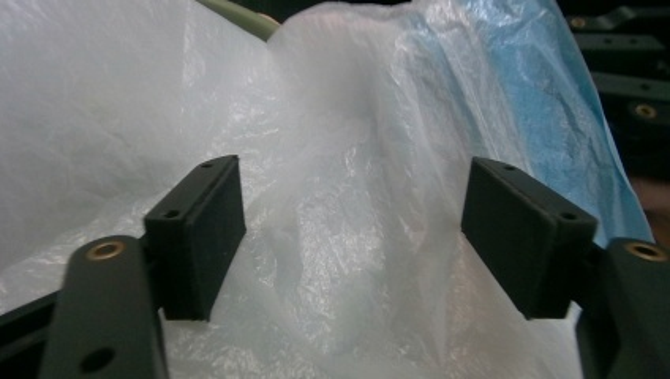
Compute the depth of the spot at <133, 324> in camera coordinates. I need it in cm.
Depth: 5.6 cm.
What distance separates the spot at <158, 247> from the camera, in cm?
About 7.6 cm from the camera.
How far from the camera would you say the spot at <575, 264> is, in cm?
Roughly 7.2 cm.
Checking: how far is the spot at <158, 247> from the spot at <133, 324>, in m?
Just about 0.023 m.
